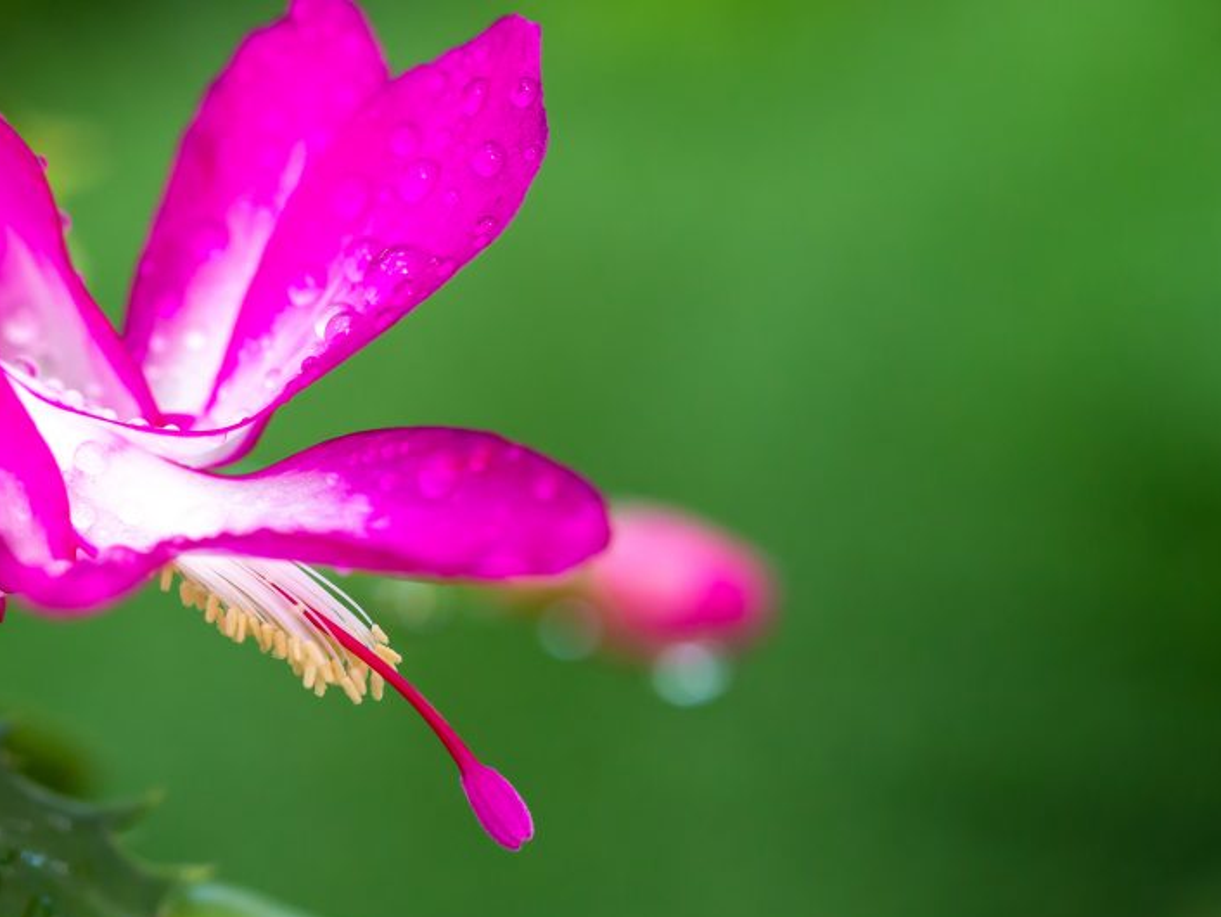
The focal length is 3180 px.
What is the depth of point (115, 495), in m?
0.172
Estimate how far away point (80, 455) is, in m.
0.173
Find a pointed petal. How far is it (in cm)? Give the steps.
Position in the image: (326, 507)
Edges: (75, 507), (600, 507)
Apparent size = 600 - 75 = 525 px
Actual size ~ 2.7 cm
Distance = focal length * actual size / apparent size = 3180 * 2.7 / 525 = 16.4 cm
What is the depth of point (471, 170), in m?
0.172
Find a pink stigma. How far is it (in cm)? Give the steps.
Position in the image: (471, 769)
Edges: (308, 609), (528, 840)
Apparent size = sqrt((528 - 308)**2 + (840 - 609)**2) = 319 px
Actual size ~ 1.7 cm
Distance = focal length * actual size / apparent size = 3180 * 1.7 / 319 = 16.9 cm
